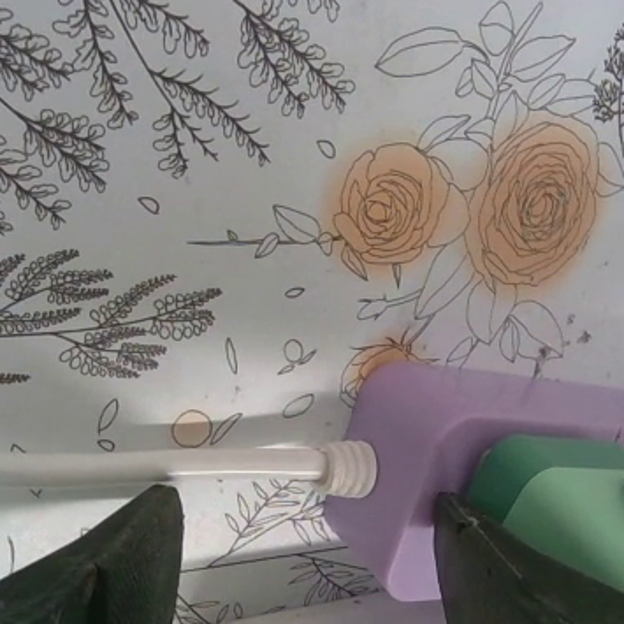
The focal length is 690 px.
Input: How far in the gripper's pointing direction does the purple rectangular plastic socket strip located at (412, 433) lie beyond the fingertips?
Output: 0.013 metres more.
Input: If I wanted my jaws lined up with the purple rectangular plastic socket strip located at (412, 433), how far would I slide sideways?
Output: Close to 0.023 metres to the right.
